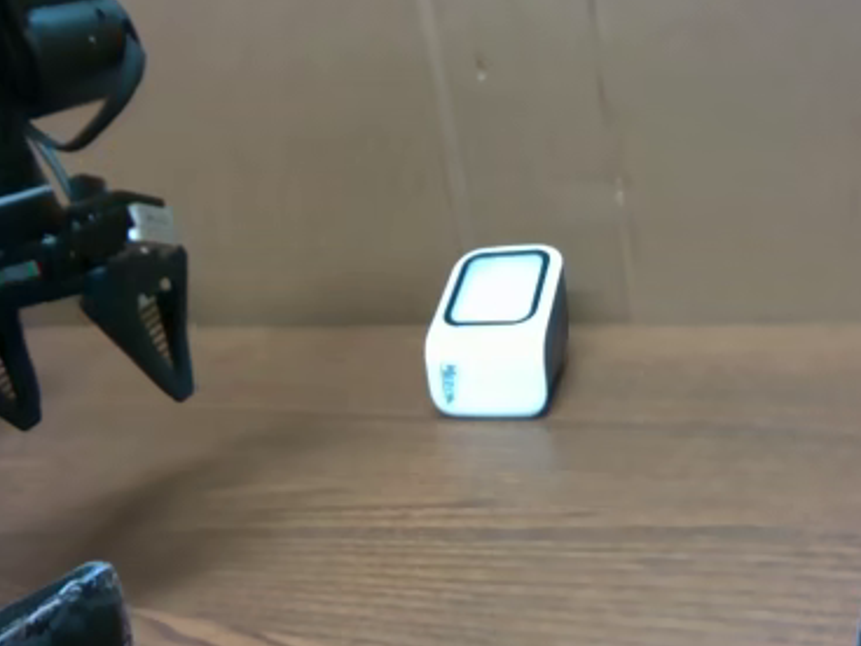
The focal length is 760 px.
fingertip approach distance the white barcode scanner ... 41 cm
